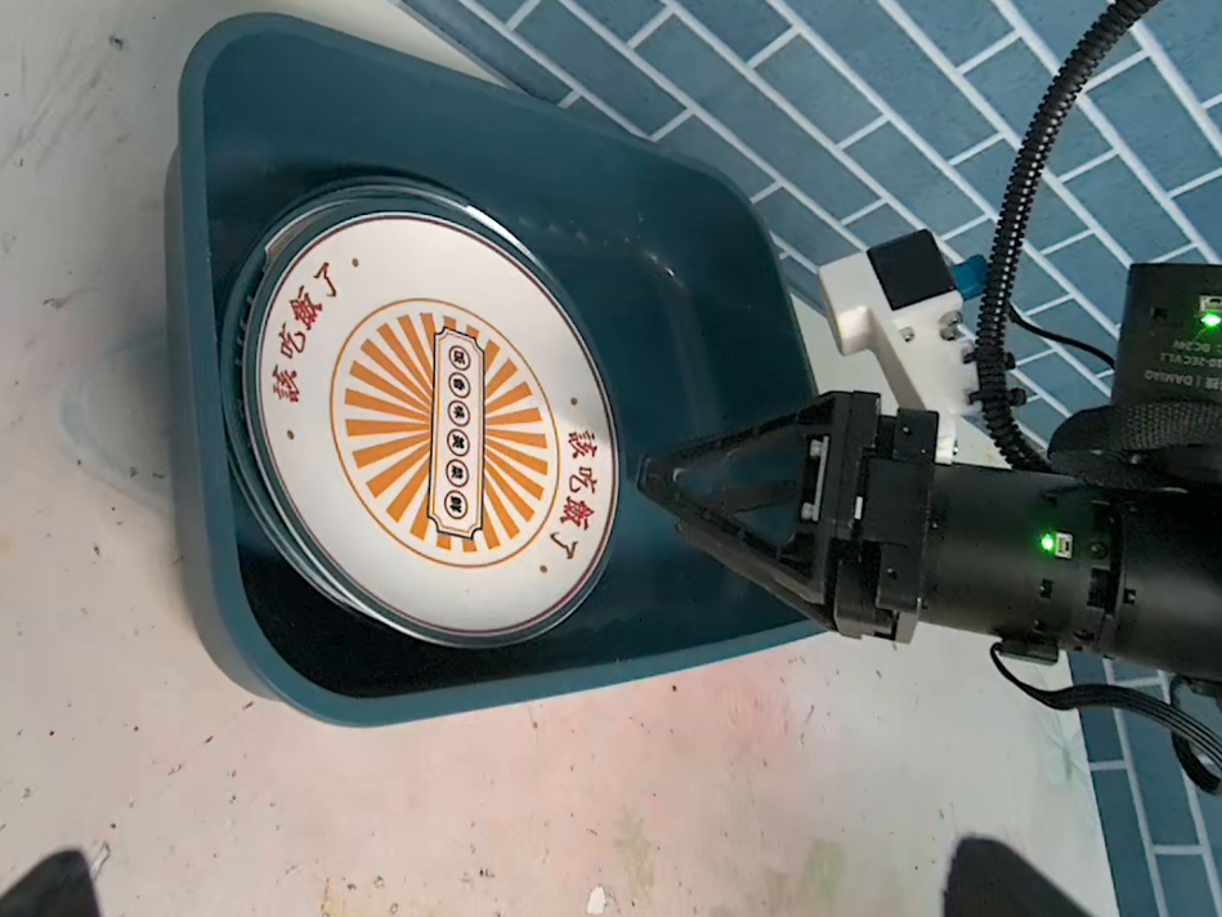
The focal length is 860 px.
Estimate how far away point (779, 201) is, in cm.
63.2
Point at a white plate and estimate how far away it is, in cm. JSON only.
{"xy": [426, 403], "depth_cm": 34.8}
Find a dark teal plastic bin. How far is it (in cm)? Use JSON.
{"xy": [307, 108], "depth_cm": 37.4}
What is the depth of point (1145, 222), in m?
0.61
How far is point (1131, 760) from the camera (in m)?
0.76
